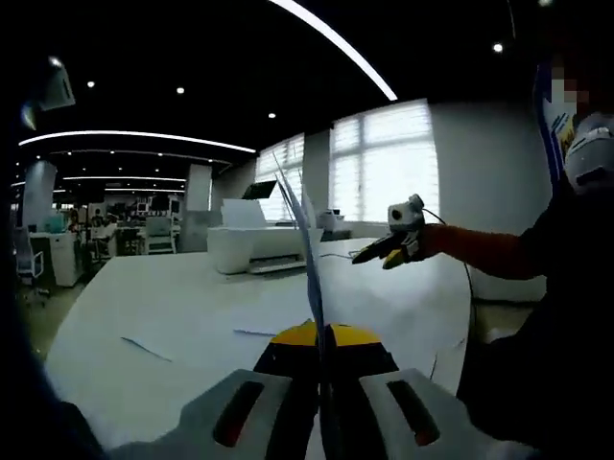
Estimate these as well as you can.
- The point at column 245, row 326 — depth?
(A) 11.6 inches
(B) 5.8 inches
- (A) 11.6 inches
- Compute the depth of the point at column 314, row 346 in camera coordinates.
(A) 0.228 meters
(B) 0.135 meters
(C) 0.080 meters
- (C) 0.080 meters
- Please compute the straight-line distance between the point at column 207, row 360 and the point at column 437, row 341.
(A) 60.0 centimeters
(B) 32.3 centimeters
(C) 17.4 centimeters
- (B) 32.3 centimeters
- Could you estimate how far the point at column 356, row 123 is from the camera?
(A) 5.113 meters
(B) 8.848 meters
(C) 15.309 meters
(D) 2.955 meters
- (D) 2.955 meters
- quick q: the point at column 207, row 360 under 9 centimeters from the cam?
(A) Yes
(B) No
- (B) No
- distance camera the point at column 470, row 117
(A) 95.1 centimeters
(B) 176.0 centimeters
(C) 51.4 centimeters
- (B) 176.0 centimeters
